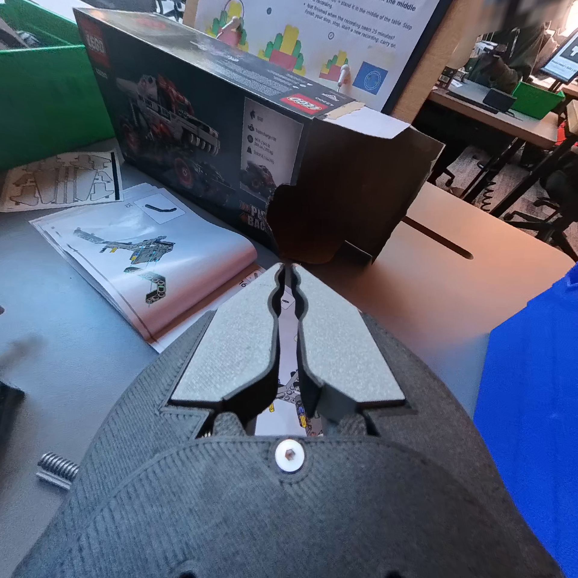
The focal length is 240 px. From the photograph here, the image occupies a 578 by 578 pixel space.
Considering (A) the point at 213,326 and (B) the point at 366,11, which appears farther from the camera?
(B) the point at 366,11

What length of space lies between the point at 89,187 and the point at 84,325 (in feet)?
0.629

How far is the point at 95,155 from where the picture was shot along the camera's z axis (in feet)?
1.077

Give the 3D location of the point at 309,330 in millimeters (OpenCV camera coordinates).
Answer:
(7, 15, 87)

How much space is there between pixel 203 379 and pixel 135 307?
14.9cm

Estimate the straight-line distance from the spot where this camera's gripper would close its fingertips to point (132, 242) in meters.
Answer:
0.183

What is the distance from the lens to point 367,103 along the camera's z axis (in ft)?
0.925

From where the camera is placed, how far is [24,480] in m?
0.140

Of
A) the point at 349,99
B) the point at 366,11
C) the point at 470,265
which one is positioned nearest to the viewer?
the point at 349,99

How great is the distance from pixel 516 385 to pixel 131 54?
42.7cm

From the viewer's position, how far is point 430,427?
0.193 feet

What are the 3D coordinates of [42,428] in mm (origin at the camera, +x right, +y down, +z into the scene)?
(-157, 89, 155)

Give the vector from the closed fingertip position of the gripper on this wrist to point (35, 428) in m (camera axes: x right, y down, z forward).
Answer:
(-0.161, 0.103, 0.001)

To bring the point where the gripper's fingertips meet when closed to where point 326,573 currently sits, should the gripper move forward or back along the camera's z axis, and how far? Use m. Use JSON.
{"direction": "back", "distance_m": 0.116}

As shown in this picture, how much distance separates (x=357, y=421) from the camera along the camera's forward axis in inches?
2.32

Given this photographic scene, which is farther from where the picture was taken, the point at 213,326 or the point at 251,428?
the point at 251,428

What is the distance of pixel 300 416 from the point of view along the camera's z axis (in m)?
0.185

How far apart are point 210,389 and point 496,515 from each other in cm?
6.6

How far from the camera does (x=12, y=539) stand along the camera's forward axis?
126 millimetres

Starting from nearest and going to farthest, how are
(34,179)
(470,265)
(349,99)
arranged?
(349,99)
(34,179)
(470,265)

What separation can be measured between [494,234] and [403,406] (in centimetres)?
48.5

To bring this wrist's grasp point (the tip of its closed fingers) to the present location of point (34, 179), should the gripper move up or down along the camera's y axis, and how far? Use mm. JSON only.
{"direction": "up", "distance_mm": 113}

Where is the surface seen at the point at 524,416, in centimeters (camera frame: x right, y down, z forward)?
(15.7, 8.5, 16.2)

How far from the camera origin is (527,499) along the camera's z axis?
0.129 meters

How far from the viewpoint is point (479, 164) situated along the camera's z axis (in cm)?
253.0

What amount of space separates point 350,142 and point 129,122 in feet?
0.830
